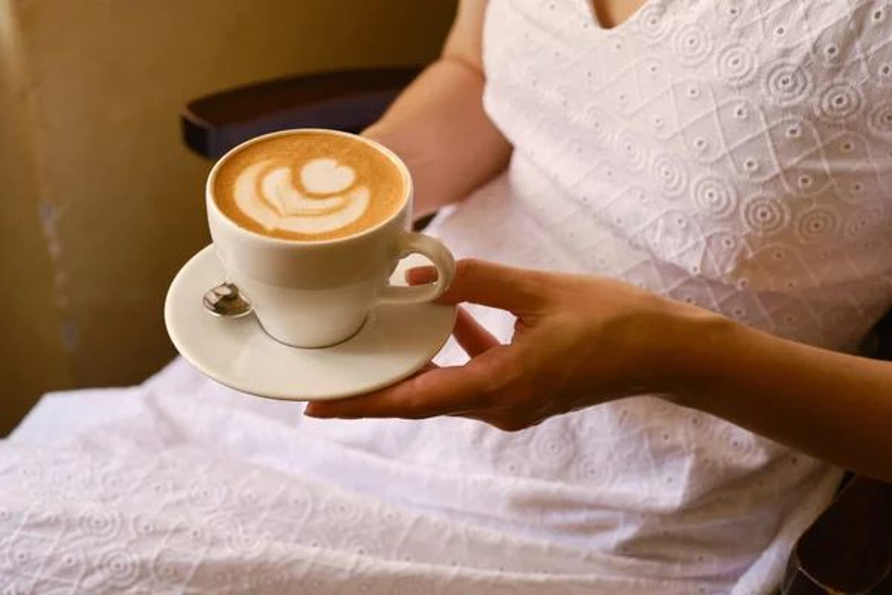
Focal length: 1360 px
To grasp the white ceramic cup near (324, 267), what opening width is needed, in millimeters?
roughly 100 millimeters
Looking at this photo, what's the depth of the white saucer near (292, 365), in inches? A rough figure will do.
roughly 26 inches
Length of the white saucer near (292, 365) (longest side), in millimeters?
roughly 131 millimeters
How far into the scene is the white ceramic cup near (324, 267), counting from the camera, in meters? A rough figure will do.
roughly 0.63 meters
